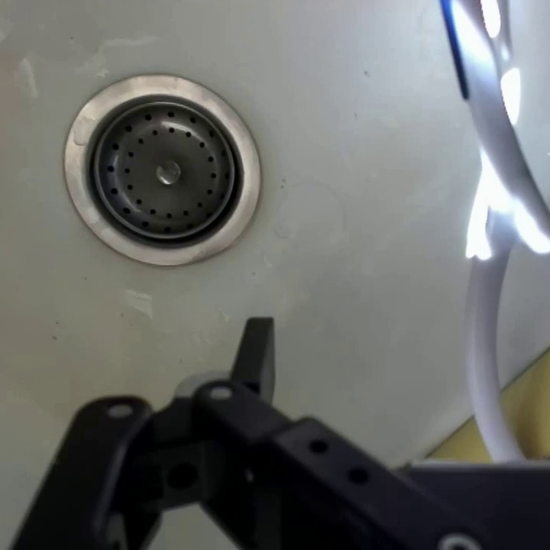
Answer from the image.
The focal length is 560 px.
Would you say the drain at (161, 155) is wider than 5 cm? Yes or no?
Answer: Yes.
